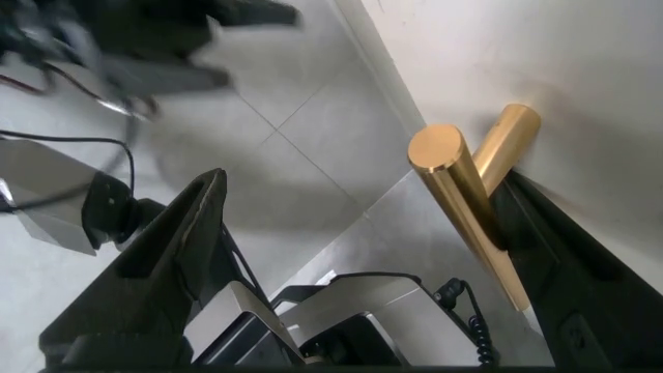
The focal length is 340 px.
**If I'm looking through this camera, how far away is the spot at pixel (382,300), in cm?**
Looks like 55.0 cm.

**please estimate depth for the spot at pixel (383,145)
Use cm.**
Somewhere near 75.9 cm.

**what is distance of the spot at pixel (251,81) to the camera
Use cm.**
The depth is 55.0 cm.

